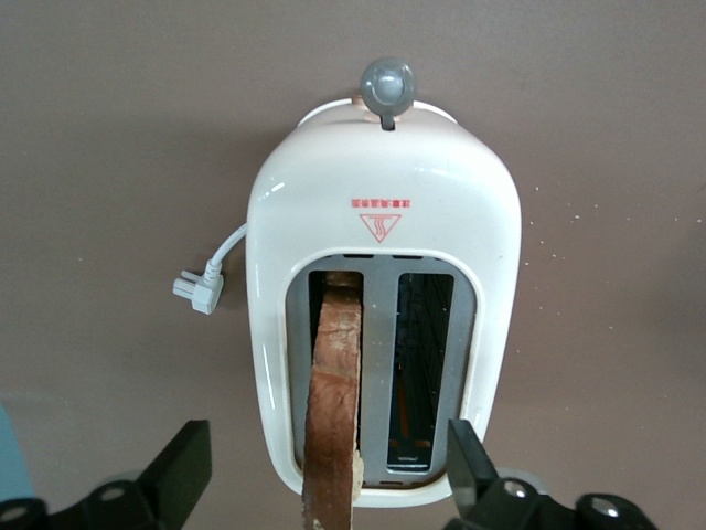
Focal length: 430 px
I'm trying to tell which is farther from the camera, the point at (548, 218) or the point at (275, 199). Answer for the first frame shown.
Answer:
point at (548, 218)
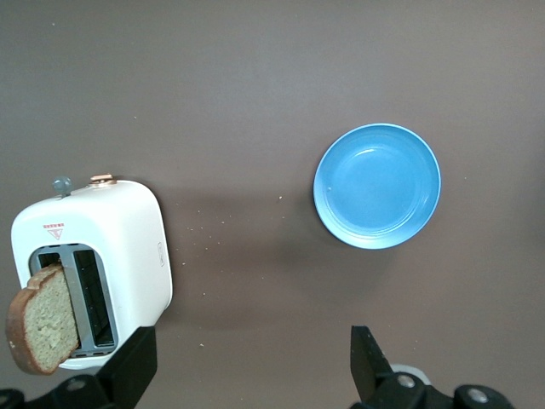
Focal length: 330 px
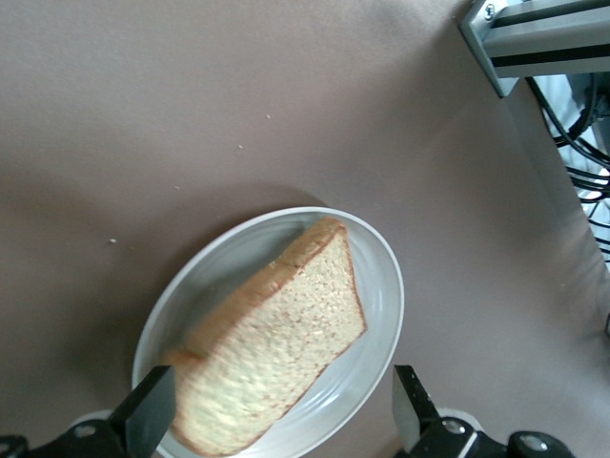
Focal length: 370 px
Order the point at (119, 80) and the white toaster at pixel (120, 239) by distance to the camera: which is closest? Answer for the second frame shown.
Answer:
white toaster at pixel (120, 239)
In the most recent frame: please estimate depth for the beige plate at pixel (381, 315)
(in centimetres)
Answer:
30.1
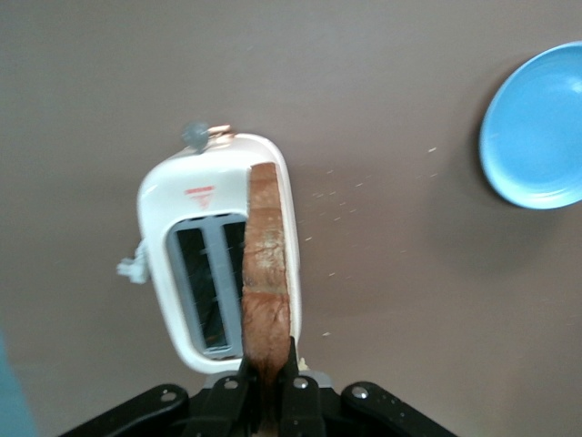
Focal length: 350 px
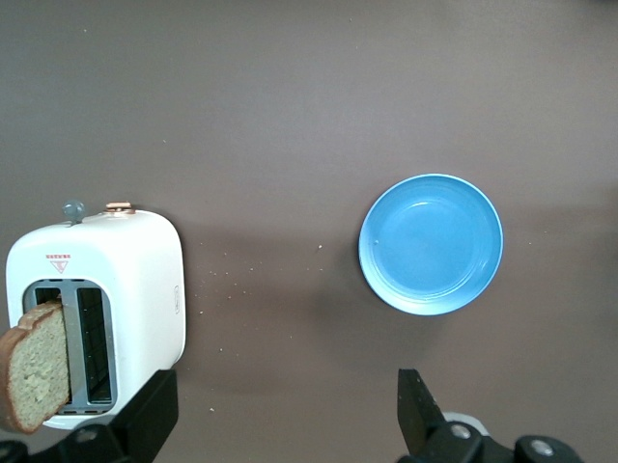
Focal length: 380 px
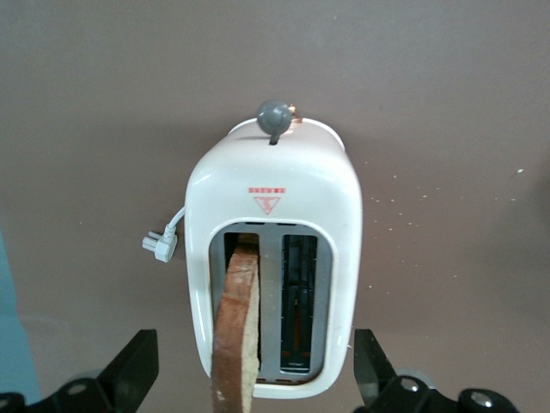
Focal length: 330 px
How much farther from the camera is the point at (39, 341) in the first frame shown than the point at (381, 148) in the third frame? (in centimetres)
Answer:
13.1
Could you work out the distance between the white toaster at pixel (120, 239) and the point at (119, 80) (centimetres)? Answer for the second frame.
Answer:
25.9
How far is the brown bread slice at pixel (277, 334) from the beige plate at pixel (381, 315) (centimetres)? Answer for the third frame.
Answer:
12.5
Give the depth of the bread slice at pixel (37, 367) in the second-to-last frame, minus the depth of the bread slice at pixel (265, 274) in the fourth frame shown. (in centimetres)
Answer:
21.1
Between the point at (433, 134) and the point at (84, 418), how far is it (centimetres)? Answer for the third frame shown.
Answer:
31.5
